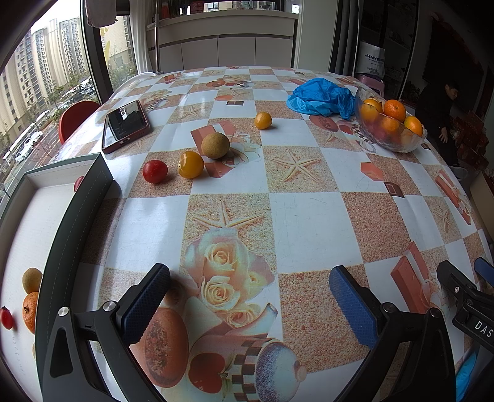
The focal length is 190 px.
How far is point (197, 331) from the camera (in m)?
0.090
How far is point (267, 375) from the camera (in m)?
0.075
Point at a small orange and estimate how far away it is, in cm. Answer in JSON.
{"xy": [263, 120], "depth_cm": 19.7}
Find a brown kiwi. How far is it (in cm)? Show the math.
Location: (215, 145)
Edges: (202, 139), (228, 151)
Apparent span = √((228 - 202)² + (151 - 139)²) = 29 px
Actual span ≈ 2.6 cm
Distance from the camera = focal length × actual span / apparent span = 190 × 2.6 / 29 = 17.0 cm
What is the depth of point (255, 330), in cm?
9.2
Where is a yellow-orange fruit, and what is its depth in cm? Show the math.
Location: (190, 164)
Edges: (188, 179), (194, 151)
Apparent span = √((194 - 188)² + (179 - 151)²) = 29 px
Actual span ≈ 2.4 cm
Distance from the camera = focal length × actual span / apparent span = 190 × 2.4 / 29 = 15.7 cm
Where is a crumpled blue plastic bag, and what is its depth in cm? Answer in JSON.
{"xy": [321, 97], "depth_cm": 22.6}
